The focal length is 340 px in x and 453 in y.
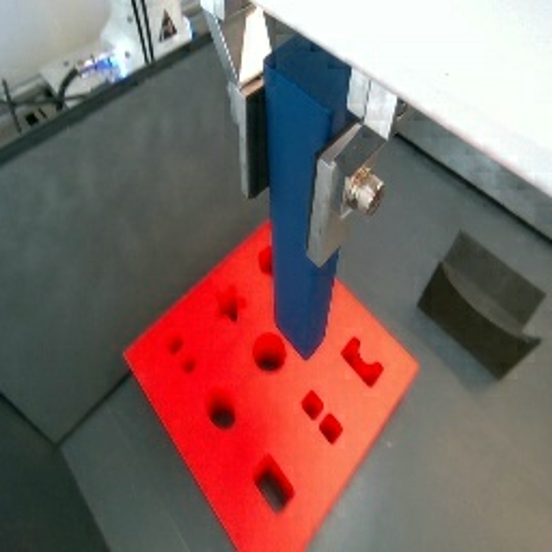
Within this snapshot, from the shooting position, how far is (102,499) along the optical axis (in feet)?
1.134

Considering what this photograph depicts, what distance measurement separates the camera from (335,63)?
0.123 m

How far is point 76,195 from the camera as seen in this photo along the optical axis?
0.365 meters

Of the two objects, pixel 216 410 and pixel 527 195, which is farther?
pixel 527 195

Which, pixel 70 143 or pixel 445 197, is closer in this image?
pixel 70 143

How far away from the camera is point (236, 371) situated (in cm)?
36.0

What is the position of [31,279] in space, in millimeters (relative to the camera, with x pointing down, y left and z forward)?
(1, 245, 344)

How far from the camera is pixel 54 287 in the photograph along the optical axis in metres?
0.356

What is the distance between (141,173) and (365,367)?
31.1 centimetres

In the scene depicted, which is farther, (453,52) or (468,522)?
(468,522)

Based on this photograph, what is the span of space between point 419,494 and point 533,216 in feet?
1.288

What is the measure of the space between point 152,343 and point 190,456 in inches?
4.11

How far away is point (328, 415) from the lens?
1.130 ft

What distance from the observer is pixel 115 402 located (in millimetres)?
391

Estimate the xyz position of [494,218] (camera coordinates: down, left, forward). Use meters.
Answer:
(-0.072, -0.366, 0.543)

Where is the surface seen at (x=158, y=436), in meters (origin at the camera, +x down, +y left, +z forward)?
(0.133, 0.124, 0.376)

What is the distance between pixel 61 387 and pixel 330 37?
396mm

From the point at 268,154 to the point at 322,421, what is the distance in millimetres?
250

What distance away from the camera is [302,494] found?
30.8 centimetres

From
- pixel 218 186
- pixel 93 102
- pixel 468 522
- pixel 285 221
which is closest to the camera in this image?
pixel 285 221

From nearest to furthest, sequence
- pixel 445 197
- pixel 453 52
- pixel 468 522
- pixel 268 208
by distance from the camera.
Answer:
pixel 453 52, pixel 468 522, pixel 268 208, pixel 445 197

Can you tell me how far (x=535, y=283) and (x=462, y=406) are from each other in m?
0.209

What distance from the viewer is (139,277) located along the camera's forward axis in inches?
15.97
